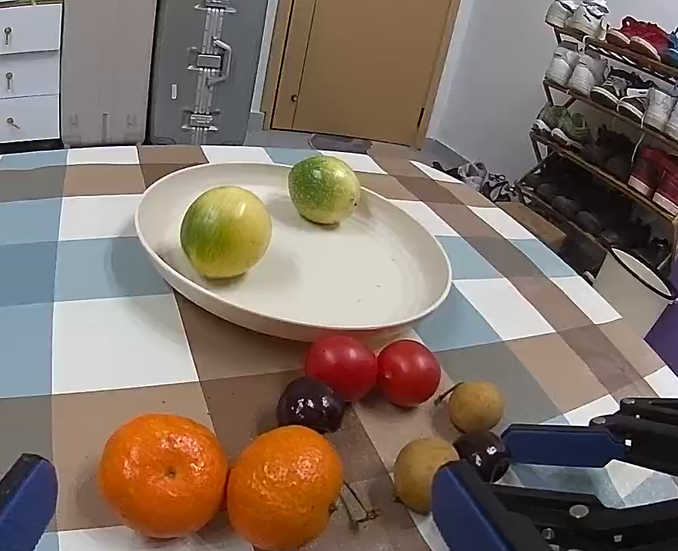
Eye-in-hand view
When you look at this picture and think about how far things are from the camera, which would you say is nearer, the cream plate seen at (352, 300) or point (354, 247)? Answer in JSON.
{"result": "cream plate seen at (352, 300)"}
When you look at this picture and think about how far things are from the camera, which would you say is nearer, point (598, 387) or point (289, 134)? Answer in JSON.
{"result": "point (598, 387)"}
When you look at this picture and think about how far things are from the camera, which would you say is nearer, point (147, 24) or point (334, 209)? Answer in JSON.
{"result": "point (334, 209)"}
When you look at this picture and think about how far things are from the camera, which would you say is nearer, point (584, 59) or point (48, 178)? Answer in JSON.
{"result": "point (48, 178)"}
